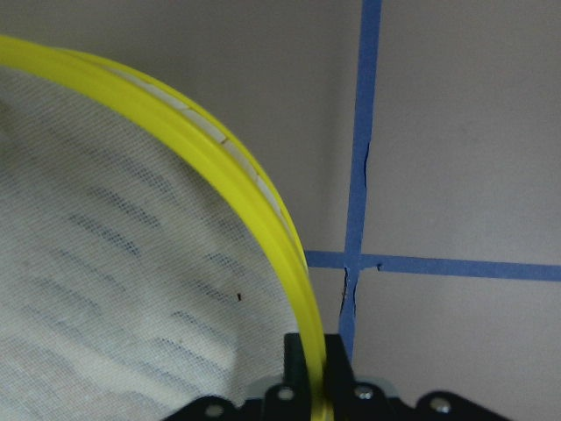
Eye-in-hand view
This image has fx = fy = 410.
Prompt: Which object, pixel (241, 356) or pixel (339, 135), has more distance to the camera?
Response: pixel (339, 135)

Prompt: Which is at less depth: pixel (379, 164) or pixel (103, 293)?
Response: pixel (103, 293)

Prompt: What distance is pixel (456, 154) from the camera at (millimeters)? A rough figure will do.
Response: 224 mm

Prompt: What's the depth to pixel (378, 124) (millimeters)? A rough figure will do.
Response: 220 mm

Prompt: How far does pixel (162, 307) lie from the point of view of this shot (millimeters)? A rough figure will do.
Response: 159 mm

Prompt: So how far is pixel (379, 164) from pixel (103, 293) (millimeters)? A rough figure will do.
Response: 151 mm

